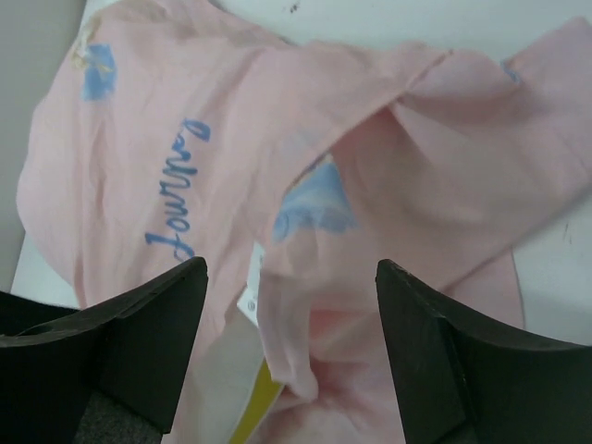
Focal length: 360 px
Which of the surface at (232, 278) or the surface at (108, 235) is the shorter distance from the camera?
A. the surface at (232, 278) B. the surface at (108, 235)
=> A. the surface at (232, 278)
what depth is the surface at (320, 86) at
A. 67.5 cm B. 24.3 cm C. 48.0 cm D. 34.1 cm
=> B. 24.3 cm
Could you estimate how far the surface at (556, 253) is from the camera?
A. 76.8 cm B. 42.9 cm C. 24.0 cm D. 137.3 cm
=> C. 24.0 cm
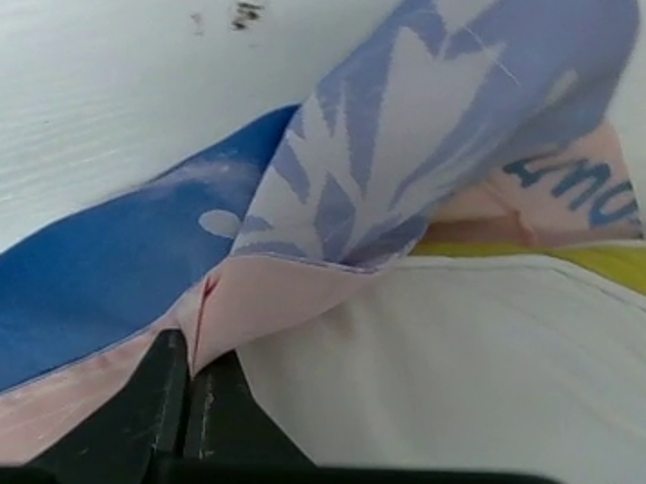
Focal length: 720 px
Which of the surface at (26, 236) or the surface at (514, 338) is the shorter distance from the camera?
A. the surface at (26, 236) B. the surface at (514, 338)
=> B. the surface at (514, 338)
what depth is the surface at (606, 13) at
A. 18.9 cm B. 8.7 cm
=> A. 18.9 cm
Could you estimate how far the surface at (487, 363) is from the camera?
A. 60.4 cm B. 17.8 cm C. 32.7 cm
=> B. 17.8 cm
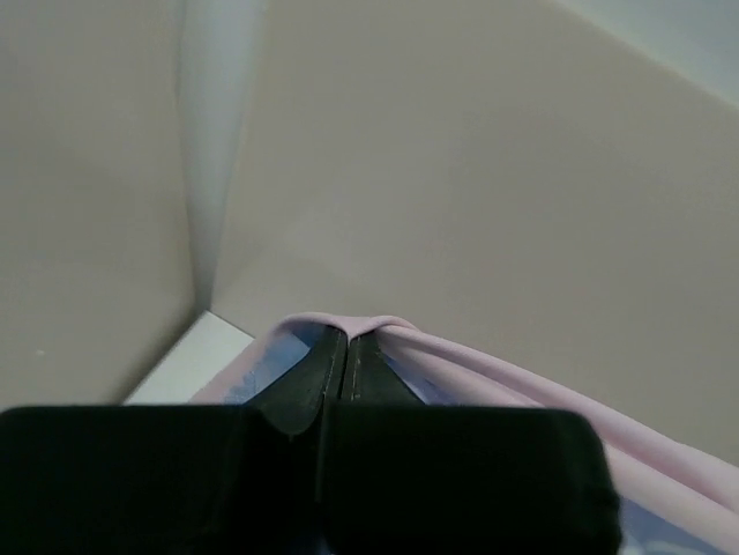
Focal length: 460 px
Which of the surface at (241, 430) or the surface at (441, 119) is the shorter distance from the camera?
A. the surface at (241, 430) B. the surface at (441, 119)
=> A. the surface at (241, 430)
what depth is the surface at (372, 238) at
A. 108.9 cm B. 68.4 cm C. 27.0 cm D. 43.0 cm
=> D. 43.0 cm
Could you estimate how far the surface at (157, 130) is from the camera?
A. 62.3 cm B. 39.8 cm C. 16.2 cm D. 25.4 cm
=> B. 39.8 cm
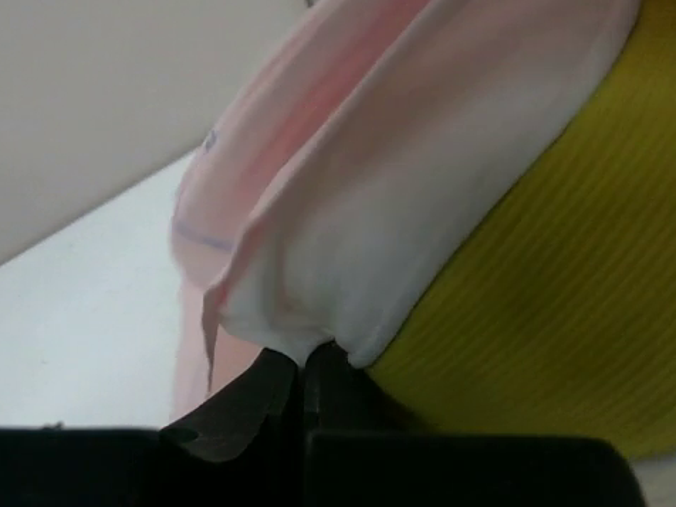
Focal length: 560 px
Which of the surface at (191, 97) or the surface at (618, 317) is the shorter distance from the camera?
A. the surface at (191, 97) B. the surface at (618, 317)
=> B. the surface at (618, 317)
what depth is the surface at (47, 48) at
A. 134.2 cm B. 61.9 cm
=> B. 61.9 cm
Could you estimate how far the surface at (433, 91) is from the camera?
A. 6.5 cm B. 11.1 cm
=> B. 11.1 cm
